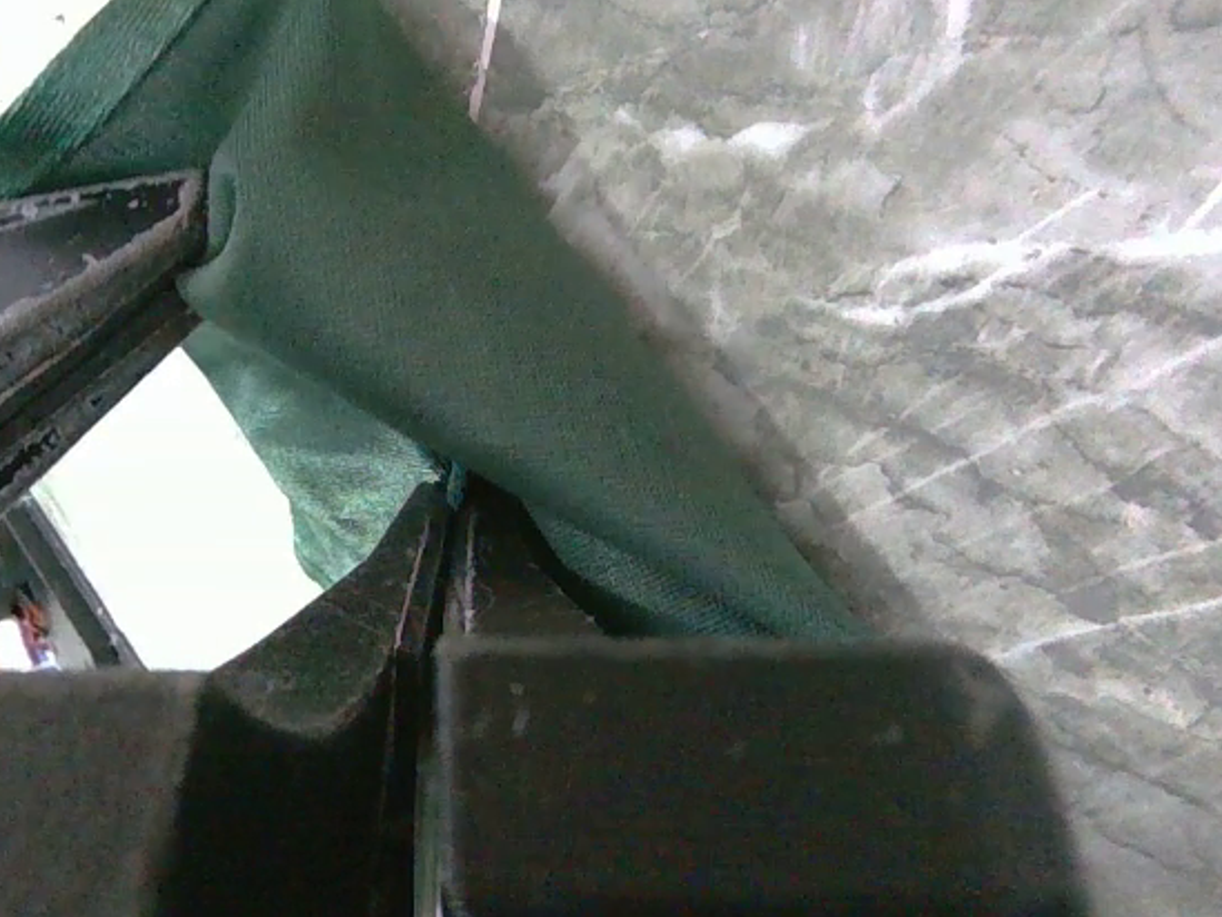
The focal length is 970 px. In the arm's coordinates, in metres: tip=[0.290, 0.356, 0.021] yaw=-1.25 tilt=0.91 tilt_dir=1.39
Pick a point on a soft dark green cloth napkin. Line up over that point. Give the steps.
Soft dark green cloth napkin: pixel (415, 326)
Where the gripper would land: (502, 485)
Gap right in the picture ≈ 0.013 m, ignoring height (the point only appears left of the landing spot because of the viewpoint)
Gap up in the picture ≈ 0.040 m
Picture right, in the arm's axes = (cos(yaw), sin(yaw)) = (cos(-1.25), sin(-1.25)) = (0.315, -0.949)
Picture up, in the arm's axes = (-sin(yaw), cos(yaw)) = (0.949, 0.315)
Move = gap right × picture right + gap up × picture up = 0.013 × (0.315, -0.949) + 0.040 × (0.949, 0.315) = (0.042, 0.000) m
Goal = tip + move = (0.290, 0.356) + (0.042, 0.000) = (0.332, 0.356) m
Distance to move = √(0.042² + 0.000²) = 0.042 m
Lined up to begin with (within 0.02 m)? 0.042 ≥ 0.02, so no
